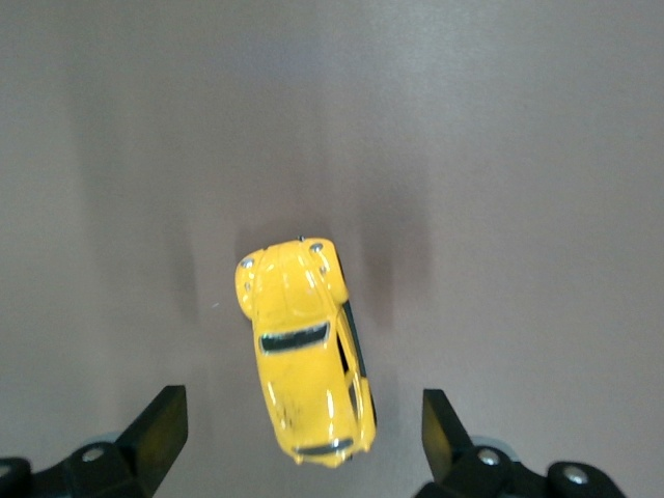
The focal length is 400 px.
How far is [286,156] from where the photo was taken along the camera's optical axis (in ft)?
0.61

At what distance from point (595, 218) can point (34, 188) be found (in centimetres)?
26.5

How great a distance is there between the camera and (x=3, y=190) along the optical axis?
0.19 m

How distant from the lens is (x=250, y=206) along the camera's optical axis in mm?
189

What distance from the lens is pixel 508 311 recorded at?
0.19 metres

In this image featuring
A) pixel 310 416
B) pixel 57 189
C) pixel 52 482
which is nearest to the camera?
pixel 52 482

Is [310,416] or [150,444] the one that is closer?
[150,444]

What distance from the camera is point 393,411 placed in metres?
0.20

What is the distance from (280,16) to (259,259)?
0.11 m

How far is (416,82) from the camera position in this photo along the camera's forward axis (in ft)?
0.59

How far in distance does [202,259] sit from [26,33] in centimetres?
13.1

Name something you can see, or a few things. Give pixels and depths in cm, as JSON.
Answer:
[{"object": "car", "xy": [304, 349], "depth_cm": 16.5}]

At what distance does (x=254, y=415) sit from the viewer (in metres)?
0.20

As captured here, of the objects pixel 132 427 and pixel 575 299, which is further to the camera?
pixel 575 299

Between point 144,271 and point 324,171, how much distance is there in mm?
100

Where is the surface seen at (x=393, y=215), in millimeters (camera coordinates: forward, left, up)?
(186, -27, 16)

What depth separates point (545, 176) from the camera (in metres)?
0.18

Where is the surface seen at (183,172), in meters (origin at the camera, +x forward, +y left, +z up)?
(0.189, 0.071, 0.037)
